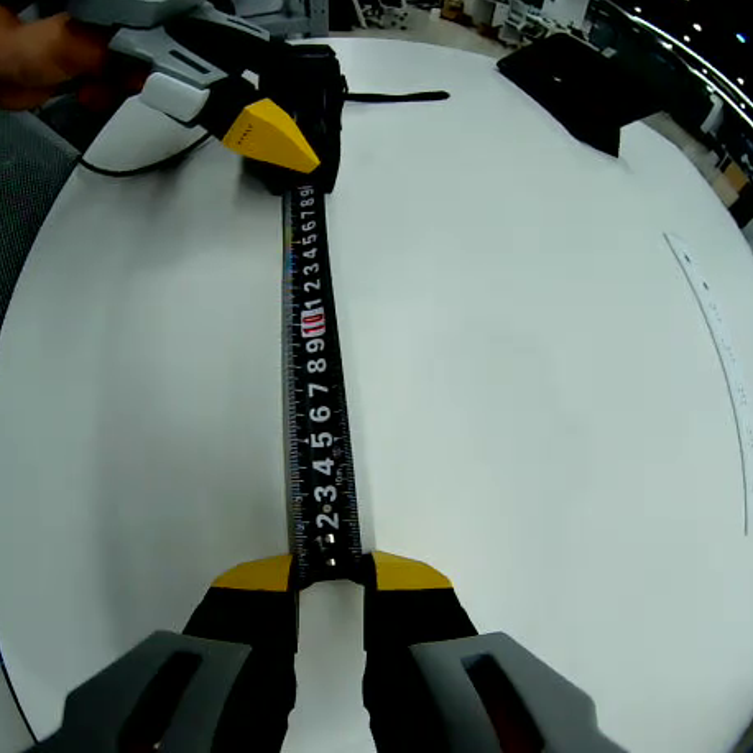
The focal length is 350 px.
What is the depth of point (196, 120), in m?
0.13
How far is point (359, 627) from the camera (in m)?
0.12
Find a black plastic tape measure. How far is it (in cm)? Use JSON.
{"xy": [323, 498], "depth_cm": 11.5}
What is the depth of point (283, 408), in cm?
14.2
